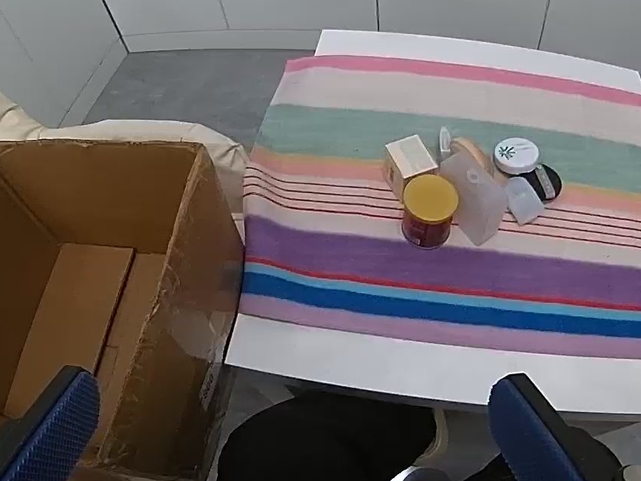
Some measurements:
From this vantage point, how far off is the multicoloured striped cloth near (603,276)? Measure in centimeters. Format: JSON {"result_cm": 44.5}
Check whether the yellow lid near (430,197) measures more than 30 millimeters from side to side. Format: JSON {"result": true}
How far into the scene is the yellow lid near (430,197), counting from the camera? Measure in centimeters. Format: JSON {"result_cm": 45.8}
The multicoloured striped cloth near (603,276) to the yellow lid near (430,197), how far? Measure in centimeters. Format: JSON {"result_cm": 22.9}
